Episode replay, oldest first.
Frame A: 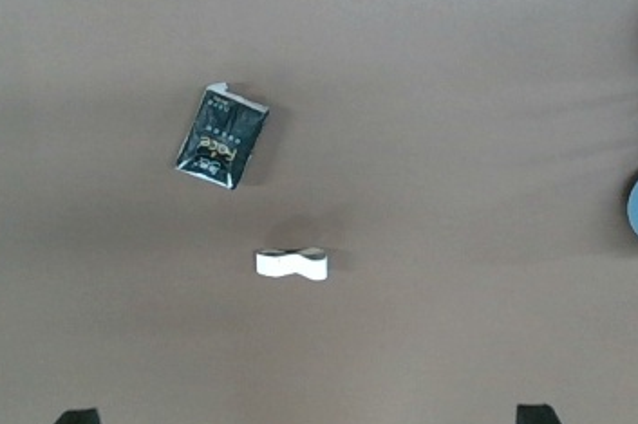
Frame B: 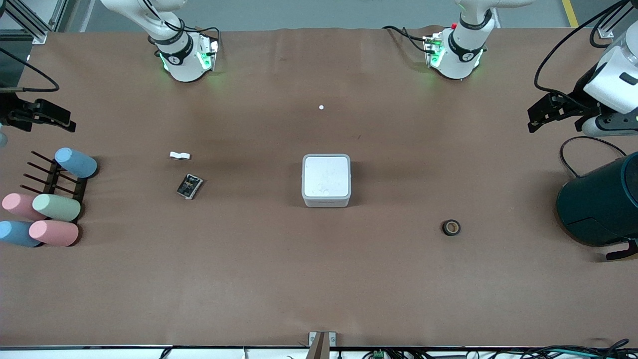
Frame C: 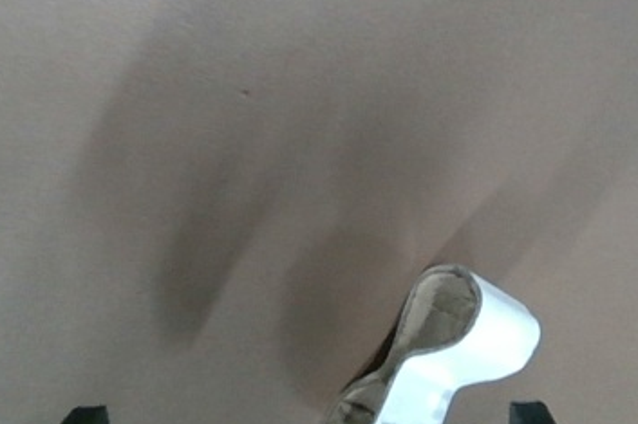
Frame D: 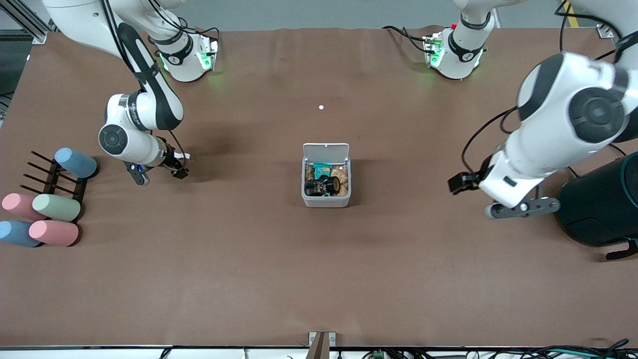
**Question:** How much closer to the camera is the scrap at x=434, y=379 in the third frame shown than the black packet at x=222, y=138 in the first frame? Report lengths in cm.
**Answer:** 42.0

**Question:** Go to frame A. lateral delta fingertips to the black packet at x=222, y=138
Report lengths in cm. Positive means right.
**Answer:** -9.6

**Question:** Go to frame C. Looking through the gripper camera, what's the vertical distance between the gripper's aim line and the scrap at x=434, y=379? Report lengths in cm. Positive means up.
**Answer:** 1.0

